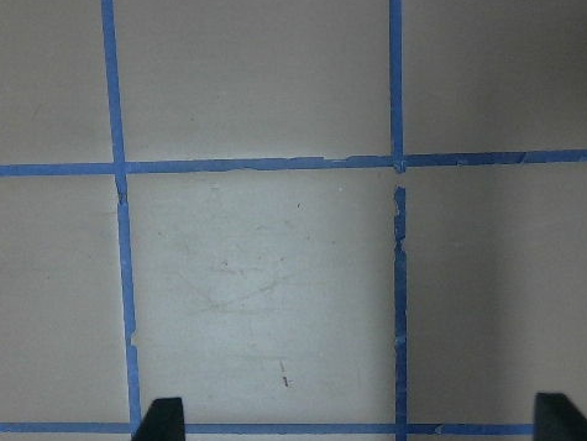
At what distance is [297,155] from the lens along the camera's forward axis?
0.48 m

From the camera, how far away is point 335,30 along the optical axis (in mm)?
463

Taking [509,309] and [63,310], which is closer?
[509,309]

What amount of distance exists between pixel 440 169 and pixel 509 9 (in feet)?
0.46

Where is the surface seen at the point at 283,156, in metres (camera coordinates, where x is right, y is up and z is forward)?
(-0.008, 0.054, 0.483)

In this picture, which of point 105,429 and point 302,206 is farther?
point 105,429

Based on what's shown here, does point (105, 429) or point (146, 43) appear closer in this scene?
point (146, 43)

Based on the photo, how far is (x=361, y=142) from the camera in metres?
0.48

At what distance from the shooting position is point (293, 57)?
0.47 metres

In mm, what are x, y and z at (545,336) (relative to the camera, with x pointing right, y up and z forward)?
(216, -100, 489)

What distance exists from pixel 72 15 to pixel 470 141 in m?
0.35

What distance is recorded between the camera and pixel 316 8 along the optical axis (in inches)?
18.16

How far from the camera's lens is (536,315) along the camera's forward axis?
487 mm

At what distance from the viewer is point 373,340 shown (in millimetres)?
501

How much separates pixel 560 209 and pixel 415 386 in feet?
0.64

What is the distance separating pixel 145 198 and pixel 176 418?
37.8 centimetres

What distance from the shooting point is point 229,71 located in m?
0.47

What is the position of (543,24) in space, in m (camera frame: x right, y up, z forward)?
(0.200, 0.157, 0.449)

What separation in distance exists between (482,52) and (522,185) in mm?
114

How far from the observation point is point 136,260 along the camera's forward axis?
1.665 feet

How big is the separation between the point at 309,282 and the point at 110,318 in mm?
181
